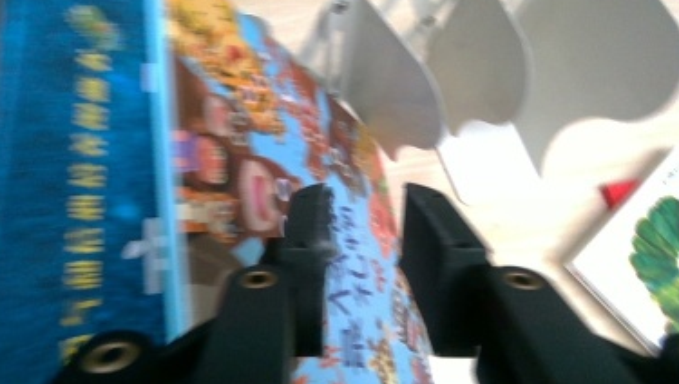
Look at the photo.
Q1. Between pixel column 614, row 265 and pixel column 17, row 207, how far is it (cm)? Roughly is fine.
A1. 41

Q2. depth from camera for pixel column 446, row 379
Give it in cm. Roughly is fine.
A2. 33

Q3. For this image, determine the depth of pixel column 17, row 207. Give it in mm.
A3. 83

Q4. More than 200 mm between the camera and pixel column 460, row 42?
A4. Yes

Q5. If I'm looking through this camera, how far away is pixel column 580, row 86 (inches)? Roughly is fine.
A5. 12

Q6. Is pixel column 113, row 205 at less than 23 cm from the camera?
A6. Yes

